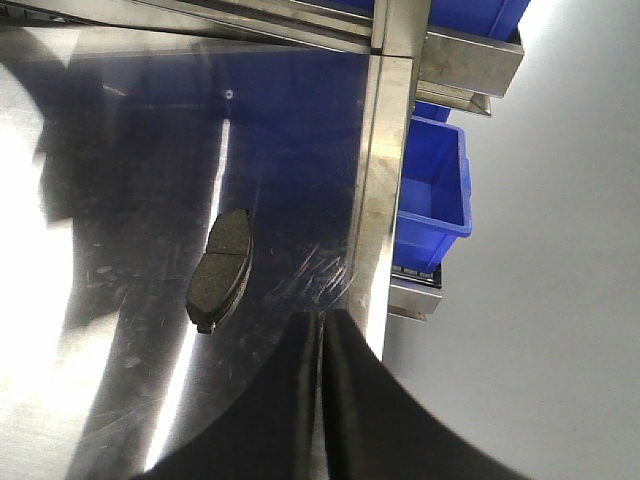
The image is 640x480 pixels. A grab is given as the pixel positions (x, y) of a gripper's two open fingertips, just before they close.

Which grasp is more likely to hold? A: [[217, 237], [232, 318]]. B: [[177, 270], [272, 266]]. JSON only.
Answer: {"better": "B", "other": "finger_hits_object"}

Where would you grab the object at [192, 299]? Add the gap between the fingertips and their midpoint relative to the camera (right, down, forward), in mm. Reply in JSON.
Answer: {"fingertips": [[191, 260], [265, 269]], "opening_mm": 57, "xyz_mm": [-70, 32, 379]}

